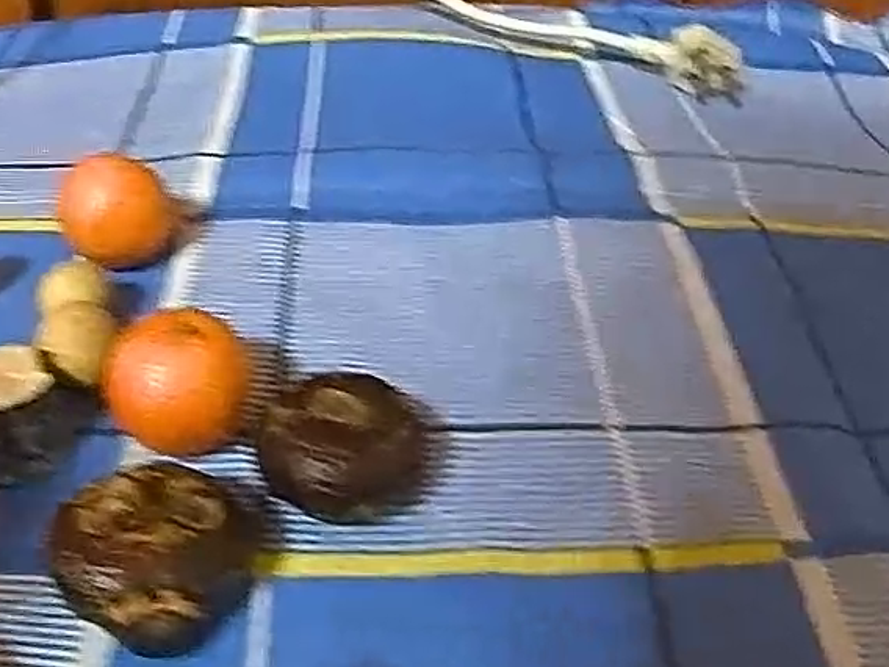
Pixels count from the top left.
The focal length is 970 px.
- Roughly how far is the orange at [174, 381] from the small round brown fruit at [338, 443] in the actual scene?
- 1.8 inches.
- Would a ruler show the small round brown fruit at [338, 443] as wider than 0.8 inches? Return a boolean.
- True
